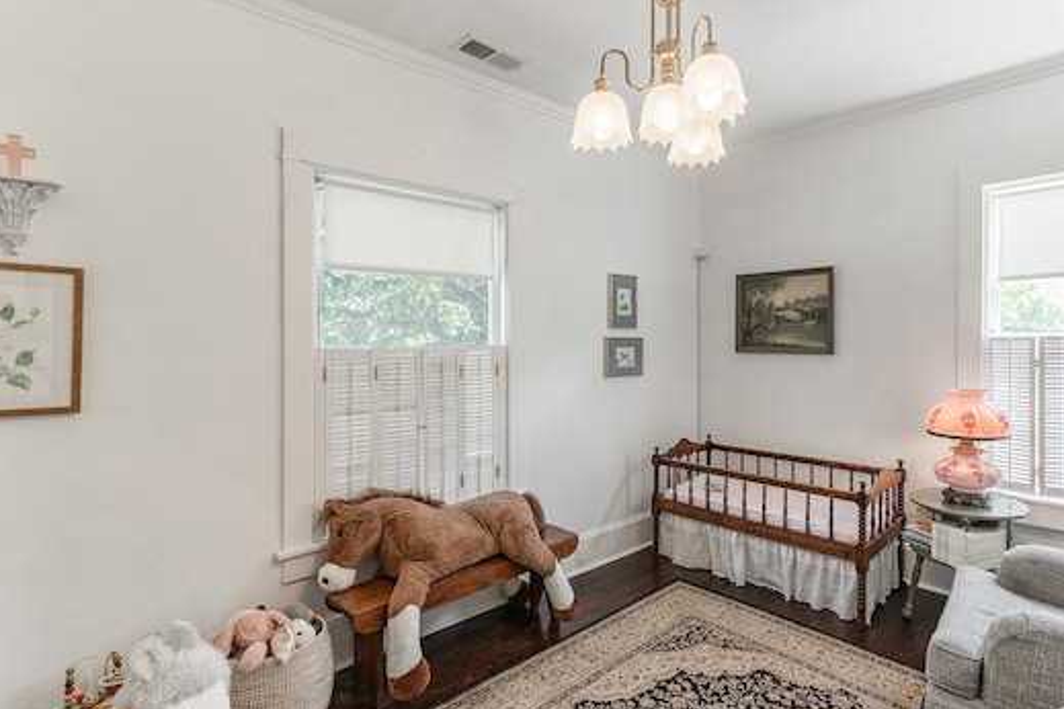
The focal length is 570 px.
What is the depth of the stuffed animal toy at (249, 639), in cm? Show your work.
Edge pixels: (210, 640), (297, 639)
Physical size ~ 29.9 cm
Size in the image = sqrt((297 - 210)**2 + (640 - 639)**2) = 87 px
Depth = focal length * physical size / size in the image = 570 * 29.9 / 87 = 195.9 cm
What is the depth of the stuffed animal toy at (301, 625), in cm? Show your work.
Edge pixels: (291, 603), (307, 645)
Physical size ~ 16.6 cm
Size in the image = sqrt((307 - 291)**2 + (645 - 603)**2) = 45 px
Depth = focal length * physical size / size in the image = 570 * 16.6 / 45 = 210.3 cm
